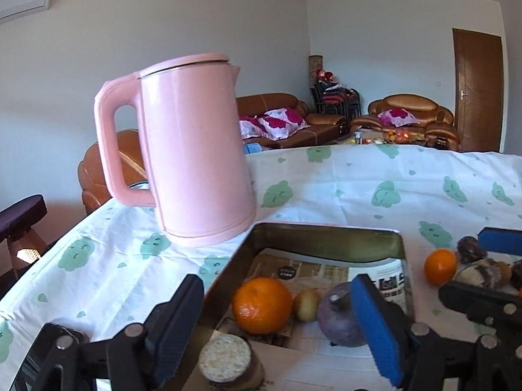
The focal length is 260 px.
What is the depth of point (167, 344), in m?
0.073
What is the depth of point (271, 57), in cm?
335.3
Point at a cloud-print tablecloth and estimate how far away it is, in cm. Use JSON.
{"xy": [368, 193], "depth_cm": 39.6}
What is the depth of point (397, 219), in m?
0.329
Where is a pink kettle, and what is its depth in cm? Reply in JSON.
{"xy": [195, 151], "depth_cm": 27.8}
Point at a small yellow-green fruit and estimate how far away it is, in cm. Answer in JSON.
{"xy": [306, 304], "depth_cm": 18.9}
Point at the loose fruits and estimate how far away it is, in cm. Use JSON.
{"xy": [490, 270], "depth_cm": 16.7}
